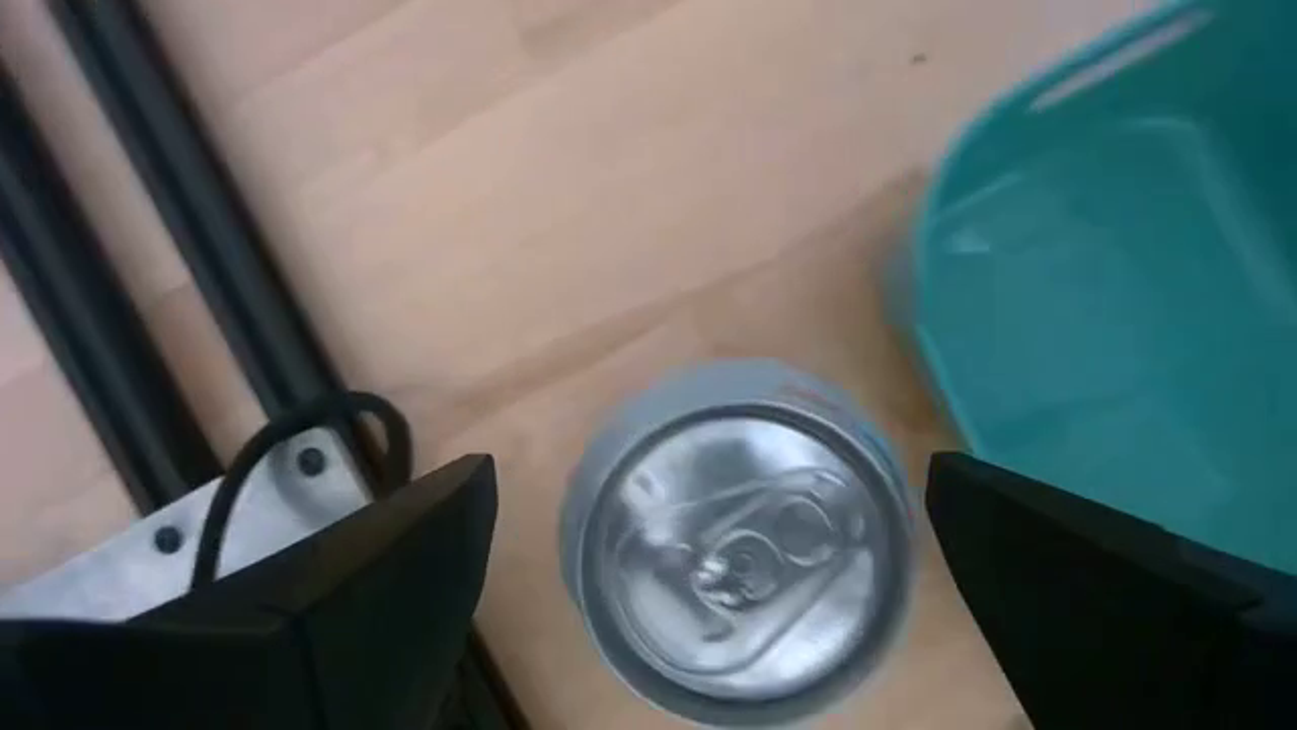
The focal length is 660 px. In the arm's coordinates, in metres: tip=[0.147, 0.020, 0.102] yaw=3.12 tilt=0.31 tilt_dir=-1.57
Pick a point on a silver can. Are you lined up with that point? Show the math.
Silver can: pixel (736, 540)
Going straight down, the gripper lands at: (714, 486)
Offset right in the image ≈ 0.003 m
Offset up in the image ≈ -0.007 m
Image right, in the arm's axes = (cos(yaw), sin(yaw)) = (cos(3.12), sin(3.12)) = (-1.000, 0.022)
Image up, in the arm's axes = (-sin(yaw), cos(yaw)) = (-0.022, -1.000)
Move = offset right · image right + offset up · image up = 0.003 · (-1.000, 0.022) + (-0.007) · (-0.022, -1.000) = (-0.003, 0.007) m
New position = tip + move = (0.147, 0.020) + (-0.003, 0.007) = (0.144, 0.027) m
Distance to move = √((-0.003)² + 0.007²) = 0.008 m
Lined up (within 0.02 m)? 0.008 < 0.02, so yes
